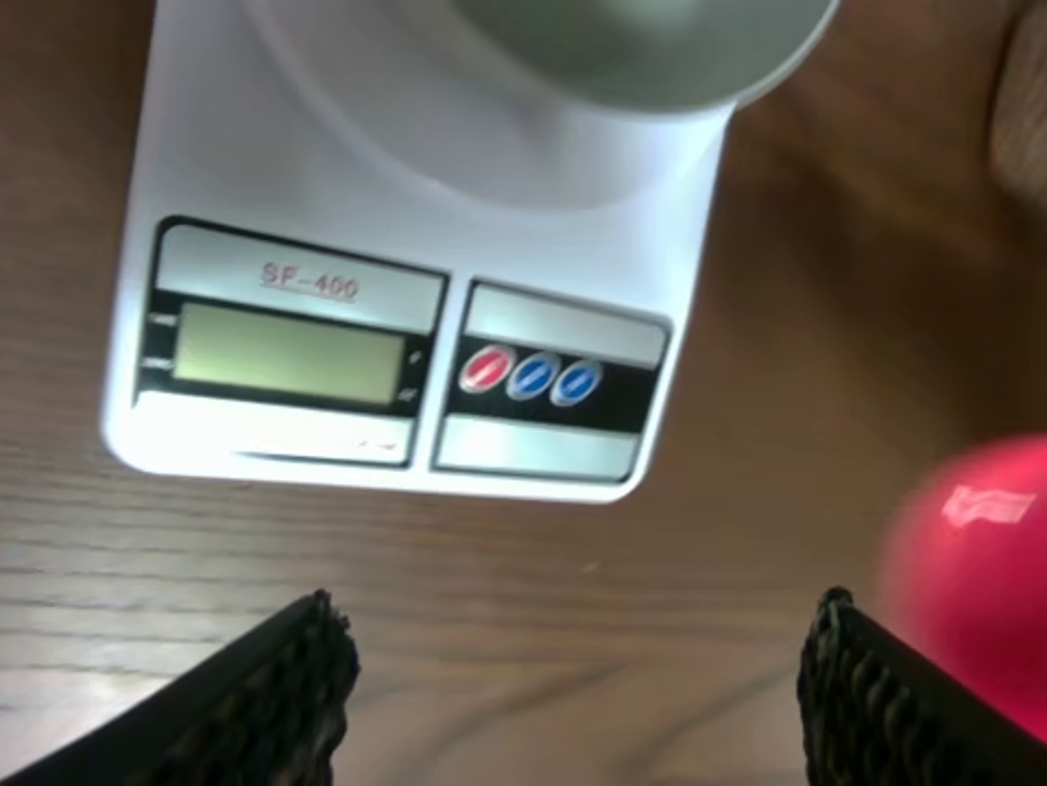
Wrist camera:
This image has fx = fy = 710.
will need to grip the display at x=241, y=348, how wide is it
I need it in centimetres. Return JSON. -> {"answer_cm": 1.8}
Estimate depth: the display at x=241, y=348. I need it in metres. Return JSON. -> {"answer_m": 0.170}
